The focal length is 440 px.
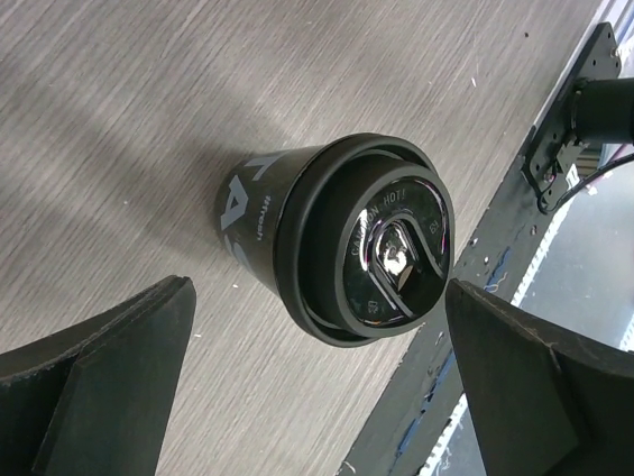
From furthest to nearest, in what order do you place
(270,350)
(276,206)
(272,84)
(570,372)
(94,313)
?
(270,350)
(272,84)
(94,313)
(276,206)
(570,372)

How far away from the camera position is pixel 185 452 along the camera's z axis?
265 millimetres

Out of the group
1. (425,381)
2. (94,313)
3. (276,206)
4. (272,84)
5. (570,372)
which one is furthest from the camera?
(425,381)

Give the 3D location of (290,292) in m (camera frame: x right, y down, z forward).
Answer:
(-0.010, 0.020, 0.162)

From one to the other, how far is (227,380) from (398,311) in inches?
5.41

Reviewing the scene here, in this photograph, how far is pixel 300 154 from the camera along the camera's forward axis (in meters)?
0.19

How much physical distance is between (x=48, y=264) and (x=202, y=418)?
12.7cm

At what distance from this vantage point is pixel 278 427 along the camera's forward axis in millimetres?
303

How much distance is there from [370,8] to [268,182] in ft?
0.55

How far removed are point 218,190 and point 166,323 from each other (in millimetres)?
129

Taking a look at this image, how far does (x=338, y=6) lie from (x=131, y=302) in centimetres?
22.6

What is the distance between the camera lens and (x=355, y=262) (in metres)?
0.16

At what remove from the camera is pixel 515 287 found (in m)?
0.45

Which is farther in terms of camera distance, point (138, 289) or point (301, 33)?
point (301, 33)

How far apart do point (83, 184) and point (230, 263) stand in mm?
88

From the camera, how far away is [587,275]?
553mm

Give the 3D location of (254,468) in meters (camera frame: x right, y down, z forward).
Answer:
(-0.042, 0.155, 0.298)

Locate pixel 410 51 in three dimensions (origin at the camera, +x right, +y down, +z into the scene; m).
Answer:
(0.066, -0.132, 0.307)

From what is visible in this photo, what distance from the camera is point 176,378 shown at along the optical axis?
0.13m

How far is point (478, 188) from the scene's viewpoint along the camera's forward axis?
1.263 feet

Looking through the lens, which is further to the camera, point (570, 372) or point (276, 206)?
point (276, 206)

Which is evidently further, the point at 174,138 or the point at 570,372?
the point at 174,138

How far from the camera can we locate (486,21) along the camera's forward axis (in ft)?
1.15
